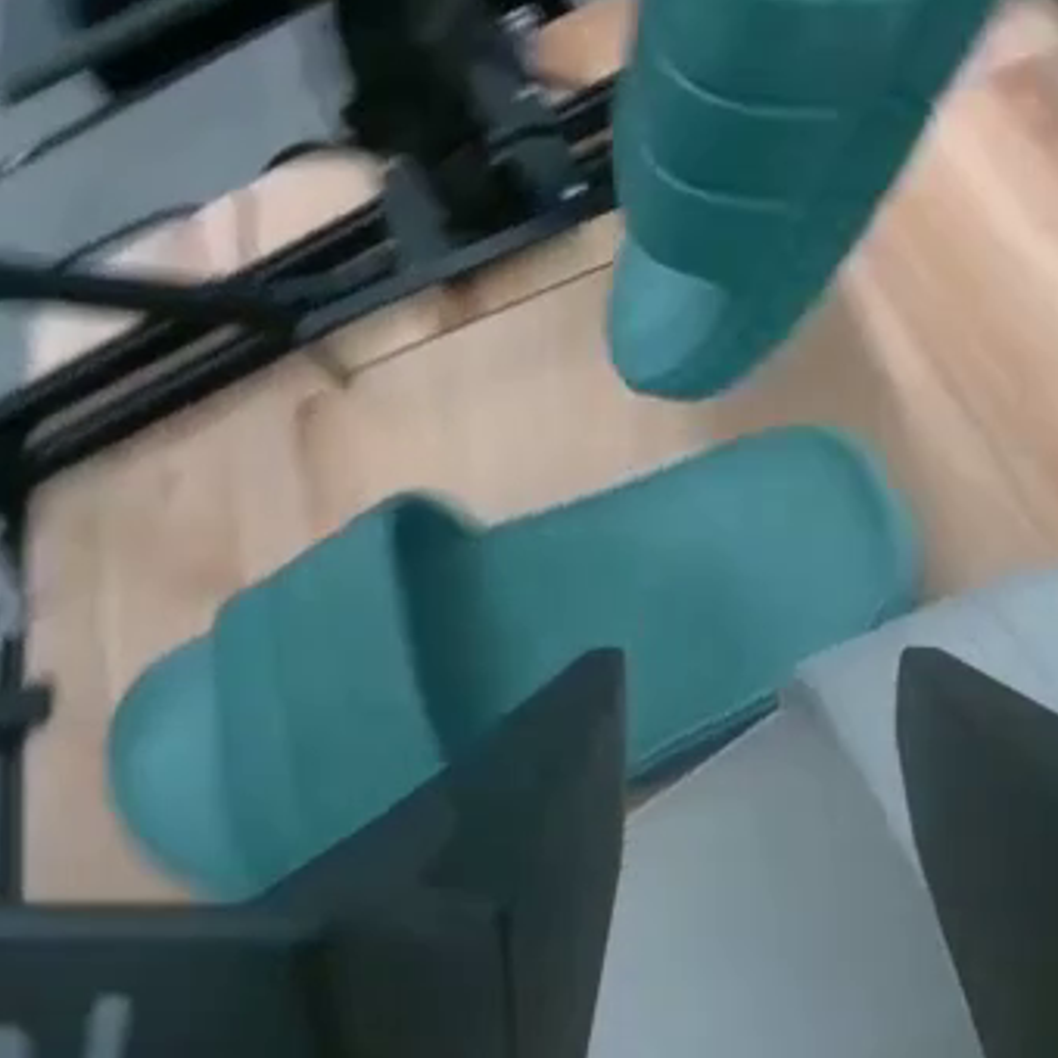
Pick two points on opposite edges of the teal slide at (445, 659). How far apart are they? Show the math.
True size ~ 26.0 cm
Opposite edges: (111, 759), (910, 521)
Apparent size = sqrt((910 - 111)**2 + (759 - 521)**2) = 834 px
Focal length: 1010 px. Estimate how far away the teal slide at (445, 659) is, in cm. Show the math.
Distance = focal length * true size / apparent size = 1010 * 26.0 / 834 = 31.5 cm
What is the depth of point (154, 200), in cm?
232.8
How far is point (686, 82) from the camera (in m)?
0.22
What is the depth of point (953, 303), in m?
0.52
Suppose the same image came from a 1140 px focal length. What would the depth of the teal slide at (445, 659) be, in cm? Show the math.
Distance = focal length * true size / apparent size = 1140 * 26.0 / 834 = 35.5 cm
